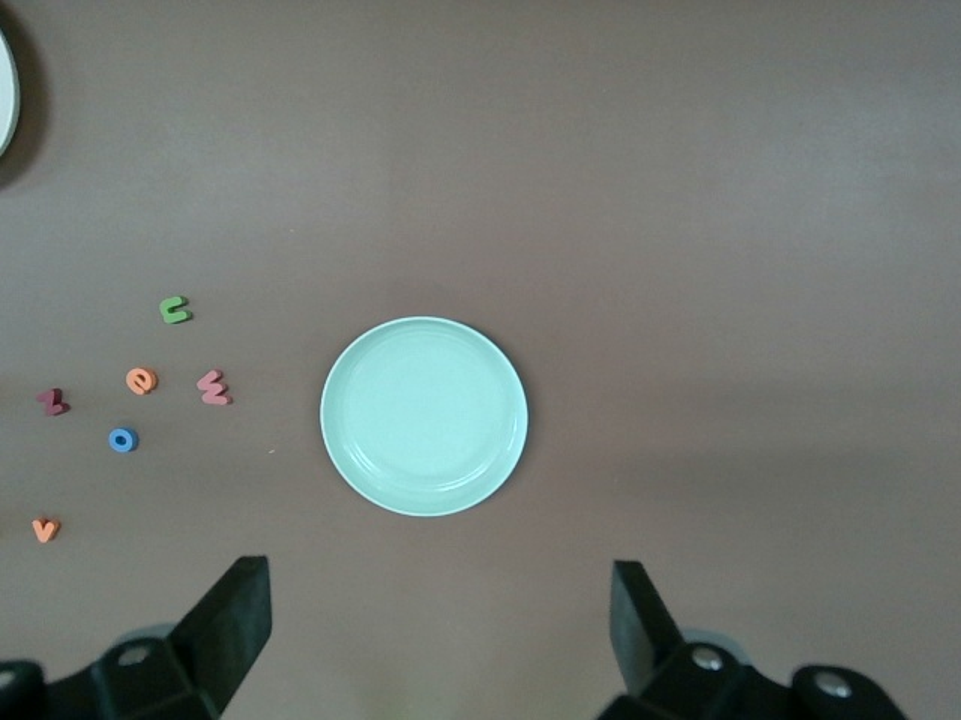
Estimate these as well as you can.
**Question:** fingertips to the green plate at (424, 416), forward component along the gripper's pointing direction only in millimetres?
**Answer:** 412

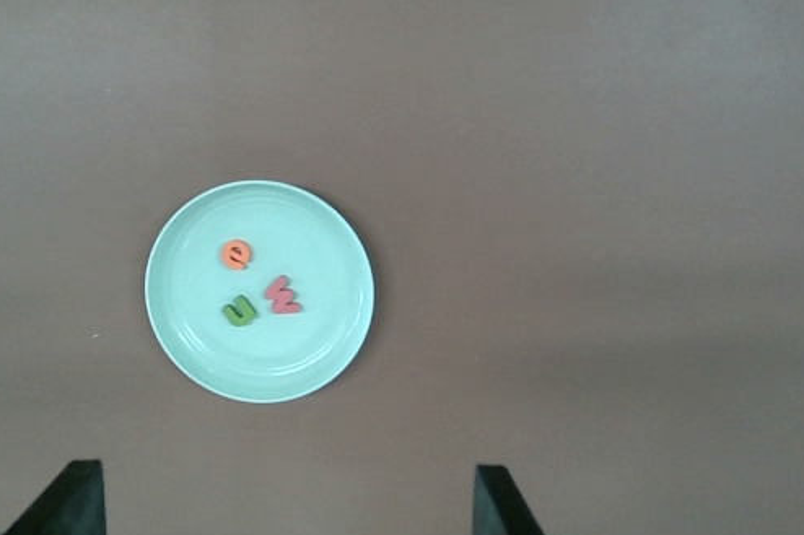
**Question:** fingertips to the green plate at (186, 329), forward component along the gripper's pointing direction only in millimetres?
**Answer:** 404

